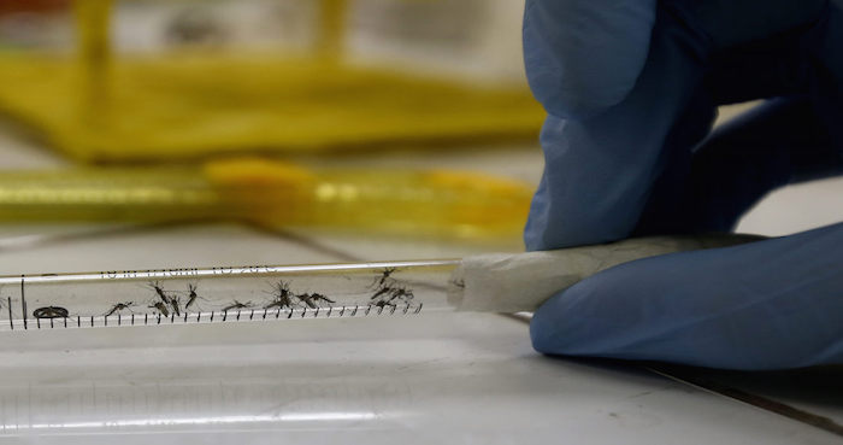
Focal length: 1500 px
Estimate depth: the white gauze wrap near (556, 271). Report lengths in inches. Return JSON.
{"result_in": 10.9}
